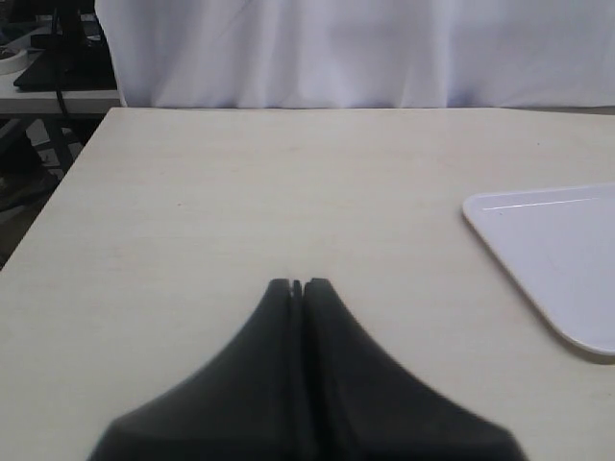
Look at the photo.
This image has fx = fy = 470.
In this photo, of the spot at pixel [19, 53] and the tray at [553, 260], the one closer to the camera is the tray at [553, 260].
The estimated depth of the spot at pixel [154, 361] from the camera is 32 cm.
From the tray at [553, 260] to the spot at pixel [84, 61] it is 74 cm.
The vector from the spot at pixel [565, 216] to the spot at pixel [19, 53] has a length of 87 cm.
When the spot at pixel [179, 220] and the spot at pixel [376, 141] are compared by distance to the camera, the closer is the spot at pixel [179, 220].
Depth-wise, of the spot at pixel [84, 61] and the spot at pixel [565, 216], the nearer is the spot at pixel [565, 216].
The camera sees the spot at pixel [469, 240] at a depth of 42 cm.
